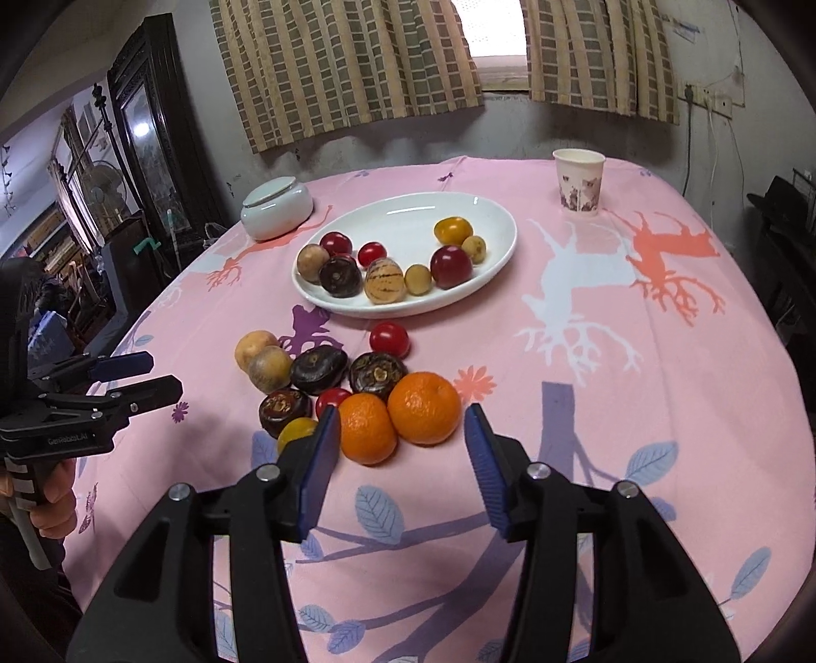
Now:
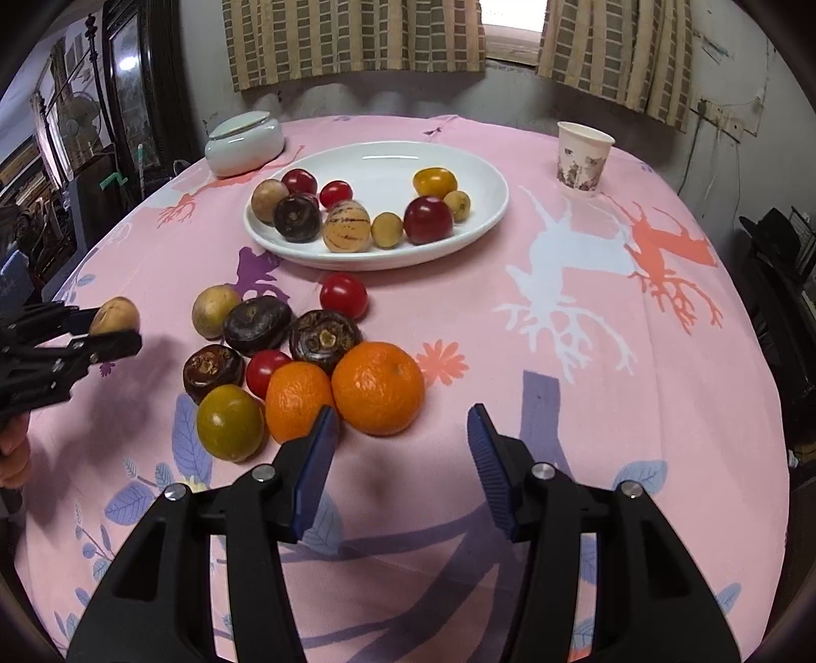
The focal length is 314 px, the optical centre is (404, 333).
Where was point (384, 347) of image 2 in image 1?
[426, 374]
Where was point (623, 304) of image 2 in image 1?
[627, 311]
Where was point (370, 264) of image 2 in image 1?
[407, 310]
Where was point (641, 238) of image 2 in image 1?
[642, 247]
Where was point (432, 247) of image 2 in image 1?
[458, 289]
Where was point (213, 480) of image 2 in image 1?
hidden
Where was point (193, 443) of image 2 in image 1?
hidden
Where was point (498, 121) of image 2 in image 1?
[505, 151]
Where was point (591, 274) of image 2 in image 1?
[597, 290]
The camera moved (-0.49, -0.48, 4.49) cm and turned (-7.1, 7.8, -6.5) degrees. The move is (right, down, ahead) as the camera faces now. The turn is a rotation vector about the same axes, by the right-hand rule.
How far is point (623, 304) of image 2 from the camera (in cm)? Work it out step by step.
In image 1: (627, 311)
Lens distortion: too large to triangulate
Depth ≈ 20.2 cm
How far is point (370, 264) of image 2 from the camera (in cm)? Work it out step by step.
In image 1: (407, 310)
Lens distortion: small
With the camera's turn undone = (407, 310) rotated by (7.1, -7.8, 6.5) degrees = (369, 268)
Disparity in y = 268 - 264 = 4 px, too small to triangulate
Depth ≈ 20.7 cm
